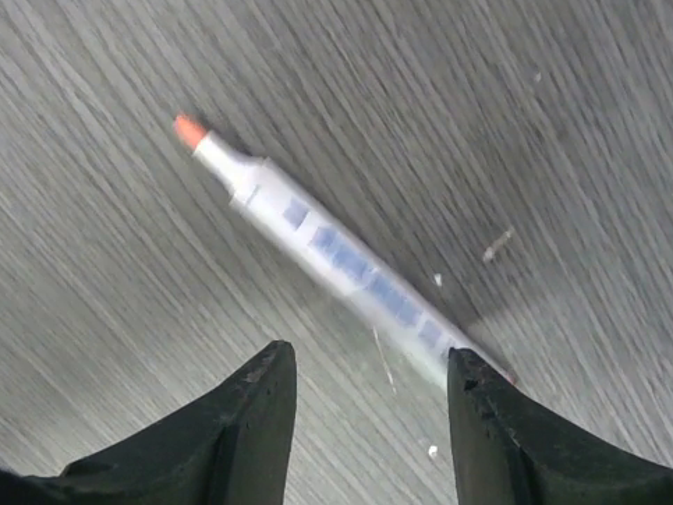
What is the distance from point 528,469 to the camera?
0.073m

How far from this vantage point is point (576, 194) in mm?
141

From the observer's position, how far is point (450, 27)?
0.429 ft

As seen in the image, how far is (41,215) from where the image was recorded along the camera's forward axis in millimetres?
161

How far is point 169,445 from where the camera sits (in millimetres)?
86

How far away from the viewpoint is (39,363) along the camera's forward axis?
18.0 cm

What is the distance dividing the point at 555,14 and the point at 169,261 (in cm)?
11.0

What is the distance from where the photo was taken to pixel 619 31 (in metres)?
0.126

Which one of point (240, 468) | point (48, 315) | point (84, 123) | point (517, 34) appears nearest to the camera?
point (240, 468)

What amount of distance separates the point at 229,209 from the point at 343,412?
0.218 feet

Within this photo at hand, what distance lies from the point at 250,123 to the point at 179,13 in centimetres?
2.7

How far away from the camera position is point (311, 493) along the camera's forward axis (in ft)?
0.611

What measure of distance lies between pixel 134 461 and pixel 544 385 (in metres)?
0.118

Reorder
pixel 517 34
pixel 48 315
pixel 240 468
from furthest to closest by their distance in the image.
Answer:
pixel 48 315, pixel 517 34, pixel 240 468

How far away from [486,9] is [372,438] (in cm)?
11.8

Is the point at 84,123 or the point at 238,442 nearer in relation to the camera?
the point at 238,442

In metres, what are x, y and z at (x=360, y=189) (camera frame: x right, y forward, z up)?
(0.006, 0.147, 0.015)

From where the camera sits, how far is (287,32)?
0.136 meters

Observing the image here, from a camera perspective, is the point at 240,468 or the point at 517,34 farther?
the point at 517,34

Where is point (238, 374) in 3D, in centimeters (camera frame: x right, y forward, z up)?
(-2.0, 12.5, -2.5)

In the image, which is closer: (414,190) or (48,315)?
(414,190)

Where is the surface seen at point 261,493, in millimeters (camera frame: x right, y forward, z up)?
(-13, 105, -42)

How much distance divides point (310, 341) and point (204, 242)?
0.039m
